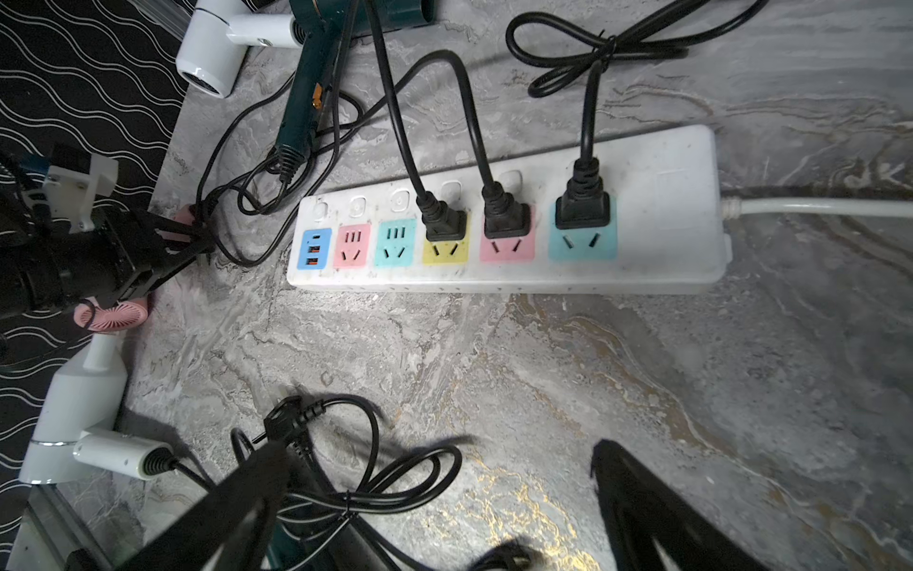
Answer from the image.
If each half of the frame held a separate inventory, which half's inventory, right or left, would contain the white power strip at [661, 248]?
(a) left (b) right
b
If the arm is centered on the black plug at [509, 222] and needs to be centered on the white power strip at [661, 248], does it move left or right in the camera view?
(a) right (b) left
a
